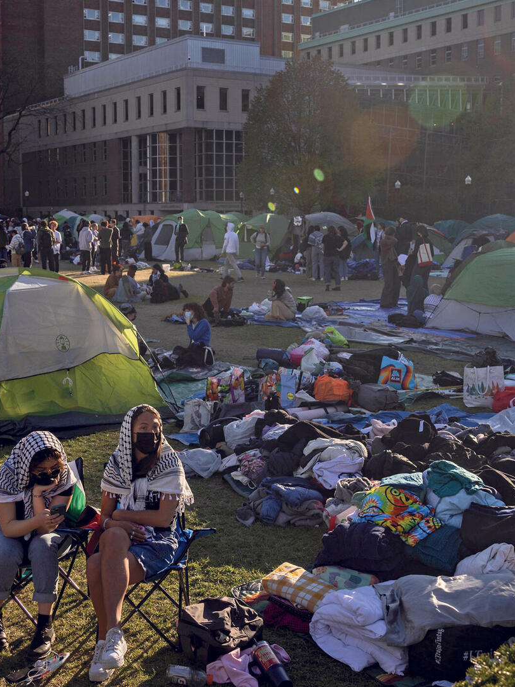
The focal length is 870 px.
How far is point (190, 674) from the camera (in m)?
4.602
